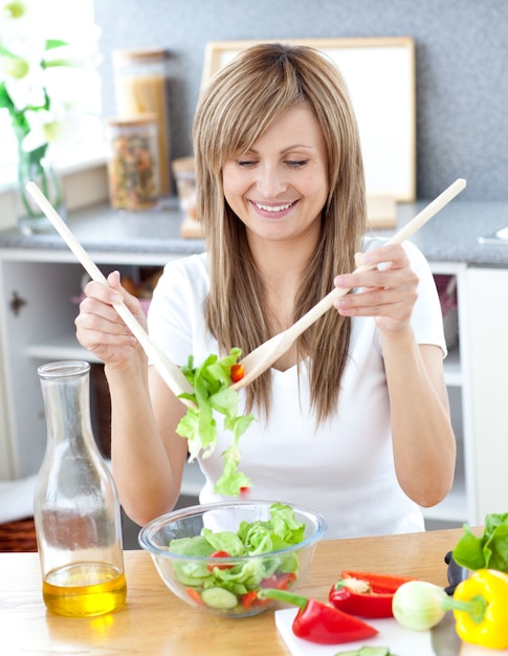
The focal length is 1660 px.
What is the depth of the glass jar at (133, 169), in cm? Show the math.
Endpoints: (130, 118), (134, 211)
Physical size ≈ 19.9 cm
Size in pixels = √((134 − 130)² + (211 − 118)²) = 93 px
Distance from the camera = focal length × physical size / size in pixels = 1660 × 19.9 / 93 = 355.2 cm
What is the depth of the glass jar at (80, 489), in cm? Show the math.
Endpoints: (64, 361), (85, 616)
Physical size ≈ 25.4 cm
Size in pixels = √((85 − 64)² + (616 − 361)²) = 256 px
Distance from the camera = focal length × physical size / size in pixels = 1660 × 25.4 / 256 = 164.7 cm
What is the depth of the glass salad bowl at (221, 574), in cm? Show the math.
Endpoints: (139, 537), (321, 537)
Physical size ≈ 17.7 cm
Size in pixels = 321 − 139 = 182 px
Distance from the camera = focal length × physical size / size in pixels = 1660 × 17.7 / 182 = 161.4 cm
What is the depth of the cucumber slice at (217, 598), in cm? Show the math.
Endpoints: (201, 594), (237, 602)
Physical size ≈ 3.6 cm
Size in pixels = √((237 − 201)² + (602 − 594)²) = 37 px
Distance from the camera = focal length × physical size / size in pixels = 1660 × 3.6 / 37 = 161.5 cm
